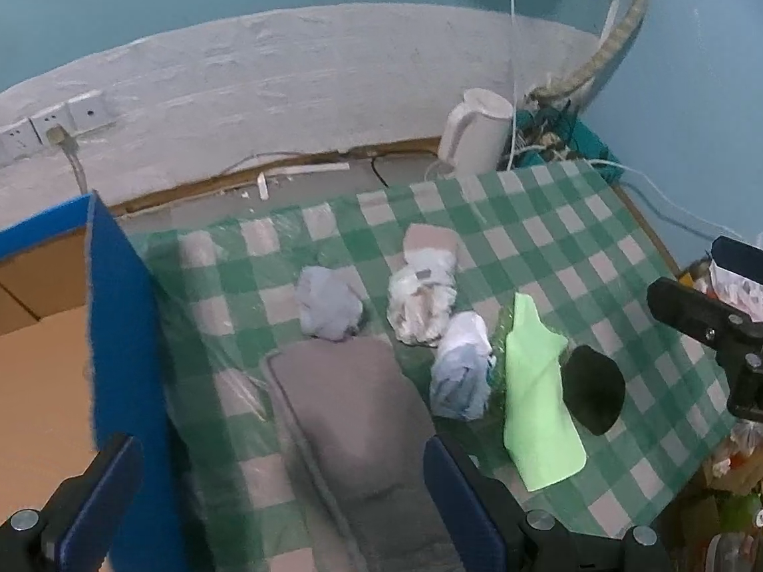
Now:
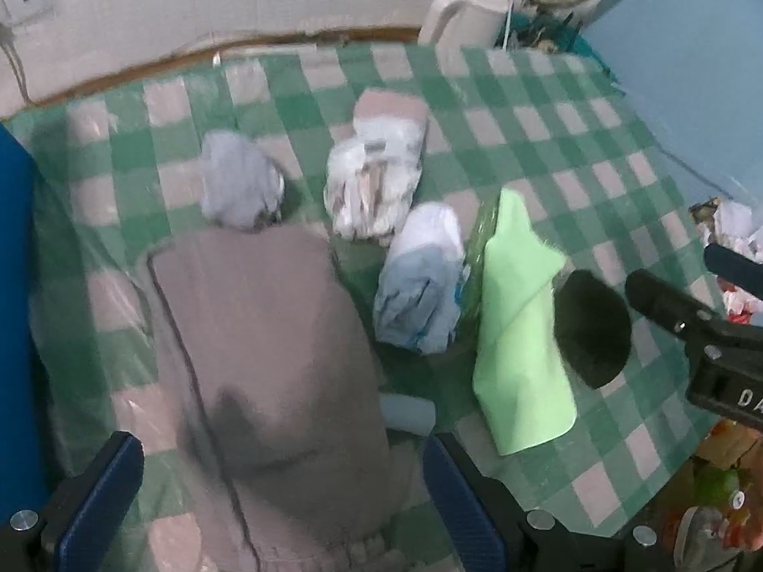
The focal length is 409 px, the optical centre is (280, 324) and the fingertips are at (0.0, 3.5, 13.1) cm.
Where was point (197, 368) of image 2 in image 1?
[311, 438]
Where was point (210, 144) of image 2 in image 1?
[308, 278]
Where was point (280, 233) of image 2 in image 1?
[358, 341]
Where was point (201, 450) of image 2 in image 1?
[321, 493]
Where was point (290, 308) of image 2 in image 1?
[374, 393]
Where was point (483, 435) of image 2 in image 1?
[516, 479]
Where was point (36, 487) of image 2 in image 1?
[175, 538]
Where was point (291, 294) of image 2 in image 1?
[374, 384]
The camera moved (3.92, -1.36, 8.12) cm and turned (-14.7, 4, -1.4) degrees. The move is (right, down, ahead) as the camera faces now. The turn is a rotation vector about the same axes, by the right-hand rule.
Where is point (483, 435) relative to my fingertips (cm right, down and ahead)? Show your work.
Match in image 1: (516, 479)
Lens distortion: too large to triangulate
Depth ~ 20.9 cm
Right of the camera ~ 11.8 cm
Down from the camera ~ 6.5 cm
From the fingertips = (right, down, depth) - fingertips = (11.8, 6.5, 20.9) - (0.0, 3.5, 13.1) = (11.8, 3.0, 7.8) cm
Would closing now pinch that exact spot? no
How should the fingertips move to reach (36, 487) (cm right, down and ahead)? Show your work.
Match in image 1: (175, 538)
Lens distortion: too large to triangulate
Depth ~ 16.8 cm
Right of the camera ~ -12.4 cm
Down from the camera ~ 8.3 cm
From the fingertips = (right, down, depth) - fingertips = (-12.4, 8.3, 16.8) - (0.0, 3.5, 13.1) = (-12.4, 4.8, 3.7) cm
Would closing now pinch that exact spot? no
